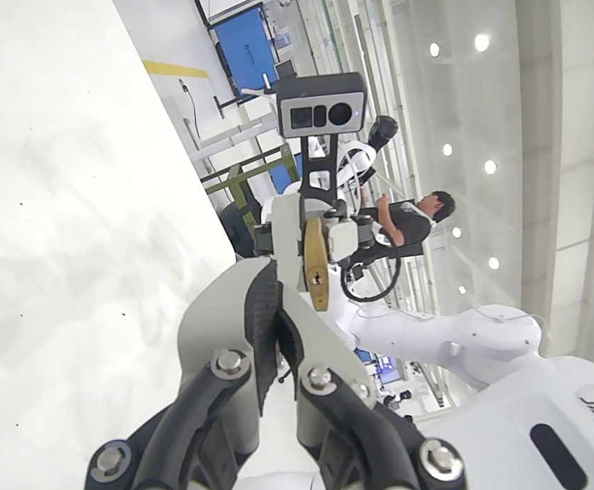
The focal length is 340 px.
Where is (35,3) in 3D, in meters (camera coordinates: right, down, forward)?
(-0.266, -0.248, 0.342)

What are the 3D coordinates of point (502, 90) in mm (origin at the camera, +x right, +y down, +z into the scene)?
(2349, -1767, 4037)

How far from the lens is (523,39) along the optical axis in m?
3.572

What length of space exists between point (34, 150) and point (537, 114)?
4.589 metres

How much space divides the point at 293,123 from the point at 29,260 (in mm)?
216

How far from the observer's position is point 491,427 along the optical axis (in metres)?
0.349

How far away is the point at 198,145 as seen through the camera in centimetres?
308.8

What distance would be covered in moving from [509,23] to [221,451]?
4832mm

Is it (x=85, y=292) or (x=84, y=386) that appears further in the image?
(x=85, y=292)

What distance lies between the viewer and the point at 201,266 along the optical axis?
1.752ft

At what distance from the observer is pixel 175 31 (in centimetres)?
375.1

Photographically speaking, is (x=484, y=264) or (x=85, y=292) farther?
(x=484, y=264)

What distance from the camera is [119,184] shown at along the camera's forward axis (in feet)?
1.259

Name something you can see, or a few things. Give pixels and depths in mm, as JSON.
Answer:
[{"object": "keyhole", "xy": [317, 279], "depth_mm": 181}]

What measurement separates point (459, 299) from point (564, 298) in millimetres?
1765

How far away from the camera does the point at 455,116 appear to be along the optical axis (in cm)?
493.9

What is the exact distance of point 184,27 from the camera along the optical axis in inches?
166.30

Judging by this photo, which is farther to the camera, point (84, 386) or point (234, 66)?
point (234, 66)
